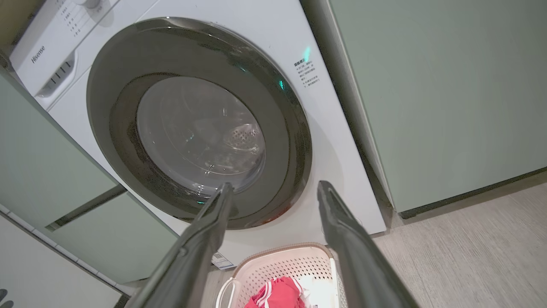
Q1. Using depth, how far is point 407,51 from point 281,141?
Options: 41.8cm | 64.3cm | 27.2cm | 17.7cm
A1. 27.2cm

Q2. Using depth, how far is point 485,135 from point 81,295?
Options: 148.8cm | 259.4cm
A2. 148.8cm

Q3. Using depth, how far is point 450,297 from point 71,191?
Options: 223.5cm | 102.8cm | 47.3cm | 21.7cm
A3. 102.8cm

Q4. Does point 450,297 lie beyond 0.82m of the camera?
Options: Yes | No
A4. No

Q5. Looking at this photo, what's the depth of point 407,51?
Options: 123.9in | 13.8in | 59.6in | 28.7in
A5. 13.8in

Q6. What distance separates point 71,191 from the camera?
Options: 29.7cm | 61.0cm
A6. 61.0cm

